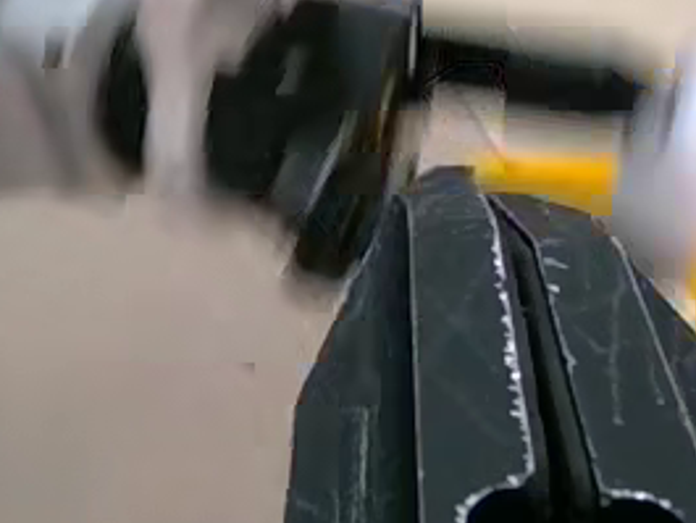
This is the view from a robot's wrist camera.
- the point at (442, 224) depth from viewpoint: 0.08 m
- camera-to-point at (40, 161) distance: 0.28 m
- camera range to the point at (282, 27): 0.24 m
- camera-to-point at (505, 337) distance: 0.07 m
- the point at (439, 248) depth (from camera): 0.07 m
